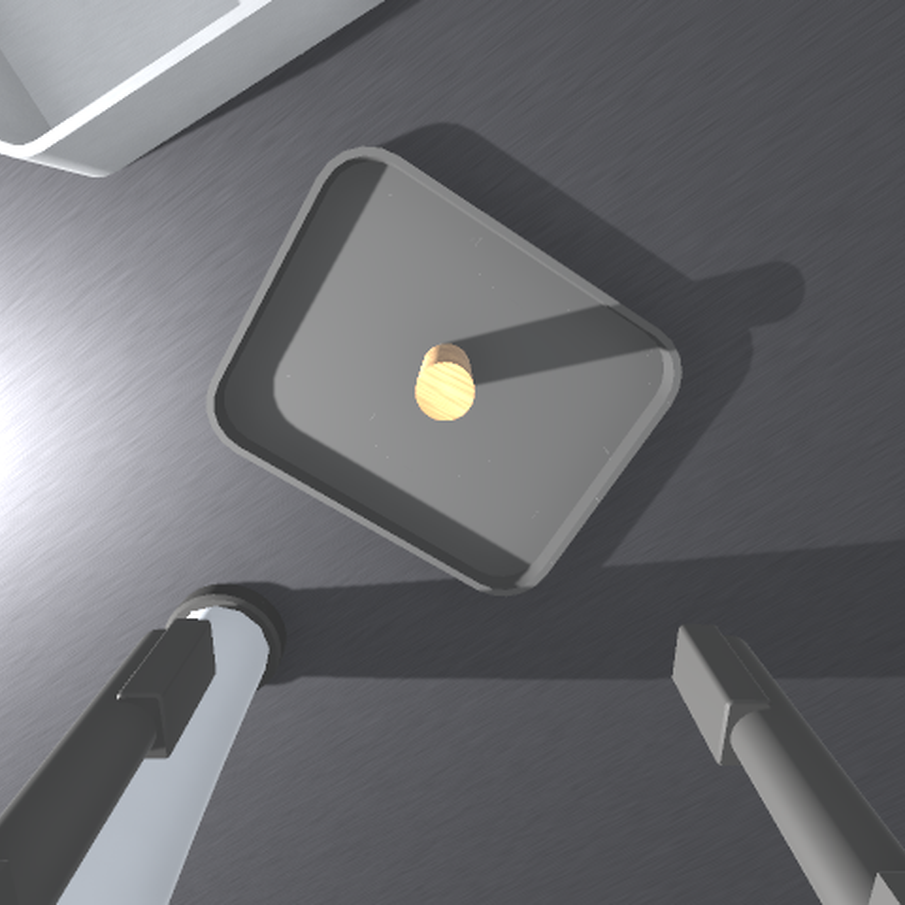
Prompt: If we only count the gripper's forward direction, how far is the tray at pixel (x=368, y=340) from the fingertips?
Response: 324 mm along the approach axis.

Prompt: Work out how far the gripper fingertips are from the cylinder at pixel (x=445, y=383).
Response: Estimated at 234 mm.

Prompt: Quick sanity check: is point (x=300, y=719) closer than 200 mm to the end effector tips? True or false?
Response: False

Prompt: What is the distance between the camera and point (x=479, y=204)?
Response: Maybe 416 mm.

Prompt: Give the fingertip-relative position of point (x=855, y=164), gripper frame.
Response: 258 mm right, 133 mm up and 328 mm forward to get there.

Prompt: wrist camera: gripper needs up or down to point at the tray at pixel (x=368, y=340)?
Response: Go up to aim at the tray at pixel (x=368, y=340).

